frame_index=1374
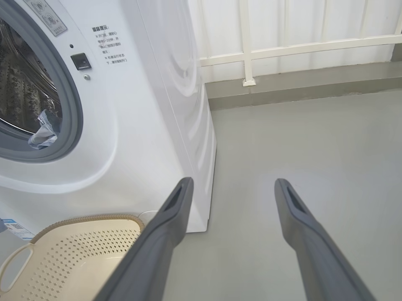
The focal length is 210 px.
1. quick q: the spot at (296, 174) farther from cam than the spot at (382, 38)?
no
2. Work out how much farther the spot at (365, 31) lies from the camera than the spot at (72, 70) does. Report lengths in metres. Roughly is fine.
0.59 m
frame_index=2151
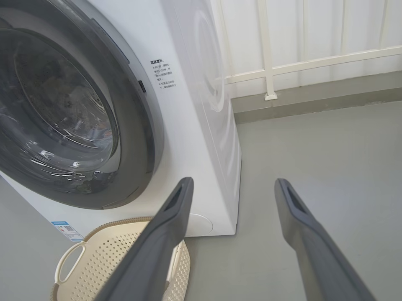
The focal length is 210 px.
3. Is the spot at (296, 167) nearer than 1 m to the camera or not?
yes
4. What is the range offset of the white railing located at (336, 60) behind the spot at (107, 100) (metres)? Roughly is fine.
0.62 m
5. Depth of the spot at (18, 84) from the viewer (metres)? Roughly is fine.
0.50 m
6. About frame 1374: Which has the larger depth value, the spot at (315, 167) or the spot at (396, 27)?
the spot at (396, 27)
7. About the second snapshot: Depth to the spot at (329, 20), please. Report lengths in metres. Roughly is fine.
0.93 m
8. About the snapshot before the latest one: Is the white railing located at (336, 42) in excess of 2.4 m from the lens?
no
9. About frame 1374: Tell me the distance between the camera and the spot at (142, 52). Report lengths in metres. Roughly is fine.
0.30 m
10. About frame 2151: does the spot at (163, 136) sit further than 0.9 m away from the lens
no
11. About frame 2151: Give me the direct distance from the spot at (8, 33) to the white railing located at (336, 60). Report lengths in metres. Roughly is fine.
1.23 m
